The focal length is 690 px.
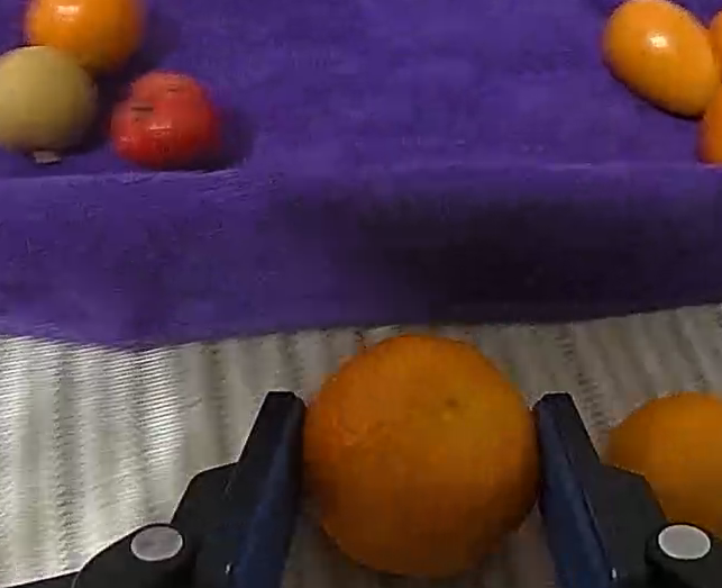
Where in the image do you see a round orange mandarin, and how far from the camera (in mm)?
(421, 454), 99 mm

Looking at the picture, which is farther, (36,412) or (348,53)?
(348,53)

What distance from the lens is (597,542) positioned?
0.262ft

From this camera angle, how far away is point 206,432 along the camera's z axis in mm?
131

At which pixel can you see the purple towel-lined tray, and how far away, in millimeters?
(340, 233), 127 millimeters

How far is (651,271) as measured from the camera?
0.497ft

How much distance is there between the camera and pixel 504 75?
0.660 ft

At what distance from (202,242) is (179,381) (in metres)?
0.032

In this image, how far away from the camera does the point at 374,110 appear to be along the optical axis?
184 mm

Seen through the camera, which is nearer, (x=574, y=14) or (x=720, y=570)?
(x=720, y=570)

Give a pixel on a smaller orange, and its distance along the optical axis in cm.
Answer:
(694, 463), 10.6 cm

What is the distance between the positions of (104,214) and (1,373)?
0.047 m

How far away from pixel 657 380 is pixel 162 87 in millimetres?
133

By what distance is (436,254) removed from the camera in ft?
0.443

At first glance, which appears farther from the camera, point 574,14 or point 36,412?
point 574,14

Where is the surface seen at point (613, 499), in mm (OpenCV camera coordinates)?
(34, 28, 86)

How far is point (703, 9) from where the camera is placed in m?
0.240

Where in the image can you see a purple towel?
[340,132]

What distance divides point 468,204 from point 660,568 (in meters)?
0.076

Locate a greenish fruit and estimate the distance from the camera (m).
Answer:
(37,98), 0.146 m

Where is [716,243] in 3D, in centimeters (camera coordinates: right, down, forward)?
(8.5, -1.1, 15.0)

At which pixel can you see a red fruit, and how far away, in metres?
(166, 120), 0.146 metres

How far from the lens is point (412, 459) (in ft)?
0.324
